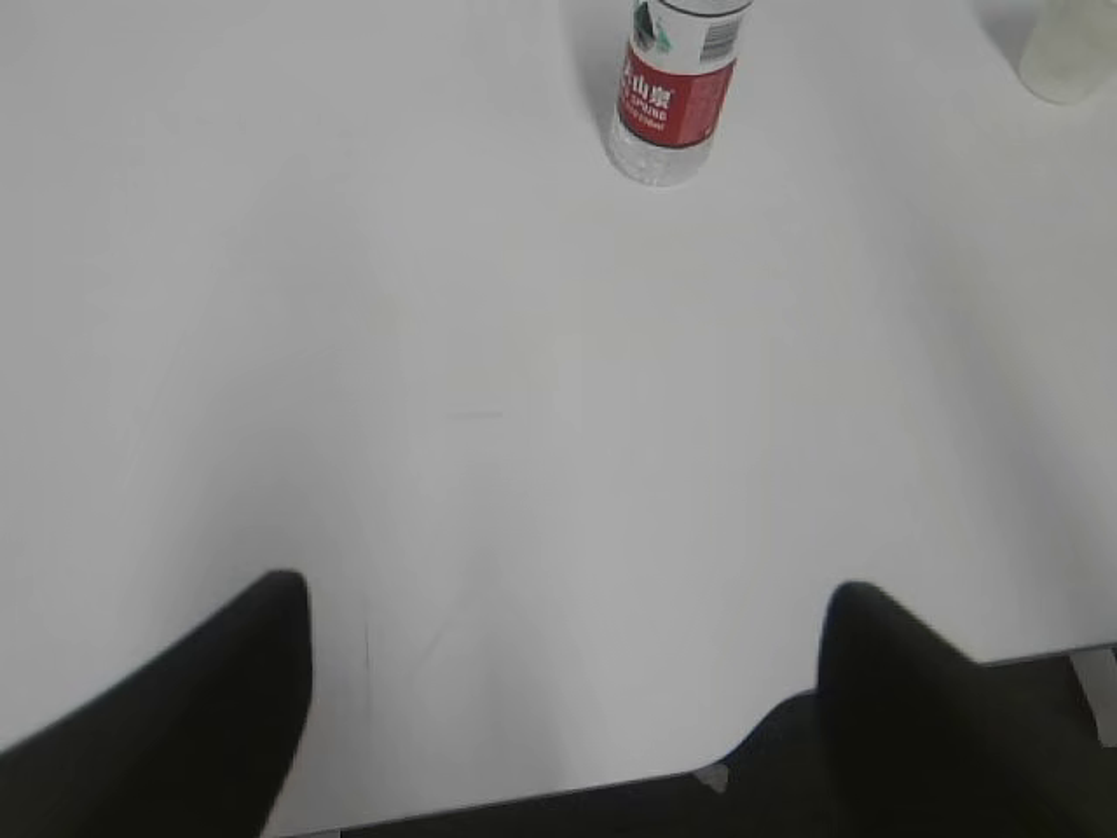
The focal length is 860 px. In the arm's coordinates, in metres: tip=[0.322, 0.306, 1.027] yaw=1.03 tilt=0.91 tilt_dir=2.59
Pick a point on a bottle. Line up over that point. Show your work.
Bottle: at (681, 60)
Going straight down, the gripper lands at: (549, 805)
Gap right in the picture ~ 0.060 m
Gap up in the picture ~ 0.338 m
Picture right, in the arm's axes = (cos(yaw), sin(yaw)) = (cos(1.03), sin(1.03)) = (0.515, 0.857)
Picture up, in the arm's axes = (-sin(yaw), cos(yaw)) = (-0.857, 0.515)
Move = gap right * picture right + gap up * picture up = 0.060 * (0.515, 0.857) + 0.338 * (-0.857, 0.515) = (-0.259, 0.225) m
Goal = tip + move = (0.322, 0.306) + (-0.259, 0.225) = (0.063, 0.531) m
Distance to move = sqrt((-0.259)**2 + 0.225**2) = 0.343 m
Lined up before moving (within 0.02 m)? 0.343 >= 0.02, so no
